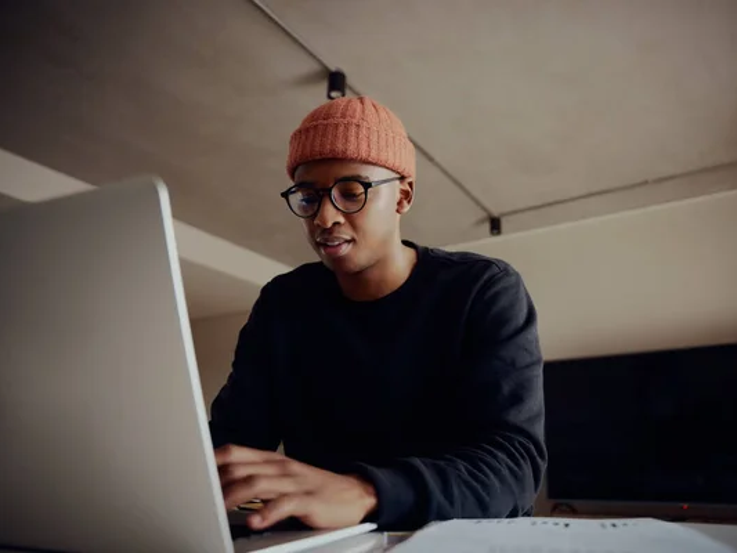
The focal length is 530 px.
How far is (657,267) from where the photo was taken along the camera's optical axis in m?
3.01

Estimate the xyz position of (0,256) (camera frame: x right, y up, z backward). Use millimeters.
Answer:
(-252, 14, -371)

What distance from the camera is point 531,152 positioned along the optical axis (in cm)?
249

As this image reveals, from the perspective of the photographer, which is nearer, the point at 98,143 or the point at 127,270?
the point at 127,270

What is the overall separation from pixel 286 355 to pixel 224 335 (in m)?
3.68

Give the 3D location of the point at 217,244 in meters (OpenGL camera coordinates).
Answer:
(-0.97, 0.21, -3.44)

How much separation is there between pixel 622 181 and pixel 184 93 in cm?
220

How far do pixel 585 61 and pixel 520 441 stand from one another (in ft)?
5.47

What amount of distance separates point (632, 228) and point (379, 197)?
265 centimetres

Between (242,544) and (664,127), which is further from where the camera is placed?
(664,127)

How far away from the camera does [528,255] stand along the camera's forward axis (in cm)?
346

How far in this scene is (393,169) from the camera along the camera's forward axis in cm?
106

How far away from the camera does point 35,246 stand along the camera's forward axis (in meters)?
0.36

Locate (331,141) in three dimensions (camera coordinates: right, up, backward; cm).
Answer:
(-7, 25, -98)

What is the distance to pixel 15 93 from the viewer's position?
2.01 meters

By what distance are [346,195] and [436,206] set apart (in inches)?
86.0

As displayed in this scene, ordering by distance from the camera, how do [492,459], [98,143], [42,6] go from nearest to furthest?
[492,459], [42,6], [98,143]

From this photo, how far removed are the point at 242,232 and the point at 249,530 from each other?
302 cm

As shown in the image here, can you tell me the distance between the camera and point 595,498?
2744 mm

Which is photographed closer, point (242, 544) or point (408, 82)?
point (242, 544)

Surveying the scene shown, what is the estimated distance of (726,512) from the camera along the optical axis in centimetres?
255

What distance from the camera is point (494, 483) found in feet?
1.84

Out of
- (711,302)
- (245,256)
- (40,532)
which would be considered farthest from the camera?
(245,256)
